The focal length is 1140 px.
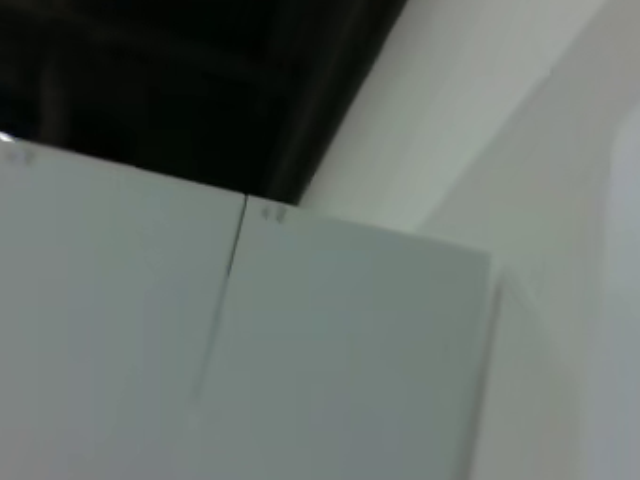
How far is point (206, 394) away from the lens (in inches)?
56.40

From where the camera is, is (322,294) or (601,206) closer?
(601,206)

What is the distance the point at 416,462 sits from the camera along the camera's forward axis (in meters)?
1.43

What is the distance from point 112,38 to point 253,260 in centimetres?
278.1

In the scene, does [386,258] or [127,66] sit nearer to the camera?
[386,258]

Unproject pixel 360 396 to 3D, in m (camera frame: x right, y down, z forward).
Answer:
(0.052, 0.201, 1.454)

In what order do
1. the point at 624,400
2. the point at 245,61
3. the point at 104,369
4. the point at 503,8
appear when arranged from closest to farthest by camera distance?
the point at 624,400
the point at 104,369
the point at 503,8
the point at 245,61

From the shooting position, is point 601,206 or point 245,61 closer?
point 601,206

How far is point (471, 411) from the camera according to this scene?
146.6 cm

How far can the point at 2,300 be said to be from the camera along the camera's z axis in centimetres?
143.7

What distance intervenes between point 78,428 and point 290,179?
2.55m

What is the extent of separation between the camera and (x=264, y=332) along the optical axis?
1469 mm

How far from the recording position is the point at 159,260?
4.868ft

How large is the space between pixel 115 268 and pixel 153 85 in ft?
9.71

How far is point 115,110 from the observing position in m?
4.52

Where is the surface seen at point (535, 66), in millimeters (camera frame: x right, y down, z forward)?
(287, -230, 1531)

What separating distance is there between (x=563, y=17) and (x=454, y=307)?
396 mm

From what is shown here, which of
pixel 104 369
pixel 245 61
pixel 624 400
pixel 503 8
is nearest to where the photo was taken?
pixel 624 400

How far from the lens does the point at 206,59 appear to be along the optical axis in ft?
13.40

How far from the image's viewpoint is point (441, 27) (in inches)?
86.15

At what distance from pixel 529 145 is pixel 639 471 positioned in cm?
63.0

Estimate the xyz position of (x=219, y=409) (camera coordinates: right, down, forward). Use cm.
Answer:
(-12.7, 21.4, 142.8)

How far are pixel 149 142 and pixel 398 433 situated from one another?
11.037 ft
